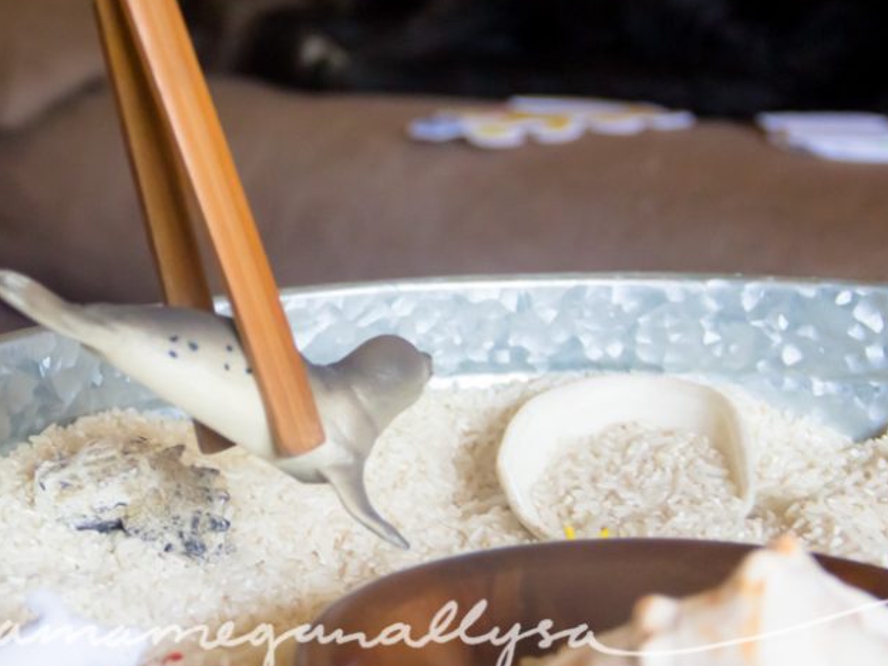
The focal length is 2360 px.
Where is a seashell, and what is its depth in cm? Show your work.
Pixel: (608, 411)
Endpoints: (501, 447), (740, 416)
Size in pixels = √((740 - 501)² + (447 - 416)²) = 241 px
Real size ≈ 6.7 cm
Depth = focal length × real size / size in pixels = 2360 × 6.7 / 241 = 65.6 cm
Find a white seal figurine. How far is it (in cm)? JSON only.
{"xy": [231, 387], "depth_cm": 56.1}
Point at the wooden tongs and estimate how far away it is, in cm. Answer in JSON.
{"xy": [185, 164], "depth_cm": 54.5}
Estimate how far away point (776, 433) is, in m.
0.657
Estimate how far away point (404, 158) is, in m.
1.154
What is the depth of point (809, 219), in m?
1.019
